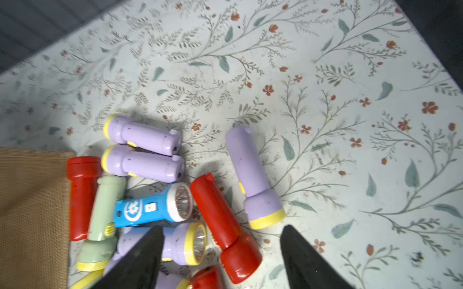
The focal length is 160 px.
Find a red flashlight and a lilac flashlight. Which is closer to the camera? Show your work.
Red flashlight: pixel (240, 256), depth ≈ 18.7 cm
Lilac flashlight: pixel (124, 131), depth ≈ 25.8 cm
Compare the depths: 18.7 < 25.8
Closer: red flashlight
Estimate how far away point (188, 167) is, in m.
0.263
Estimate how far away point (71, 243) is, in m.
0.281
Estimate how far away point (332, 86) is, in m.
0.236
